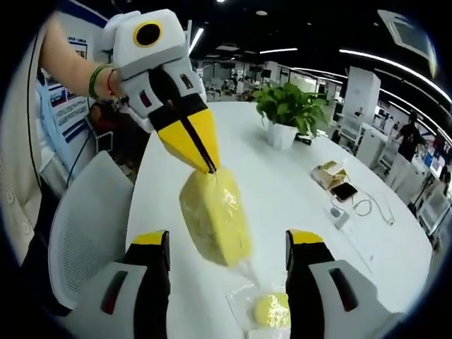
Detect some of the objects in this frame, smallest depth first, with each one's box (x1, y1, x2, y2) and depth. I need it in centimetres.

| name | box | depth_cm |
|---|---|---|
| yellow item in plastic | [179, 167, 251, 267] | 10.9 |
| black smartphone | [331, 183, 357, 202] | 43.8 |
| brown tissue box | [311, 160, 347, 190] | 48.5 |
| green potted plant | [253, 83, 327, 149] | 56.2 |

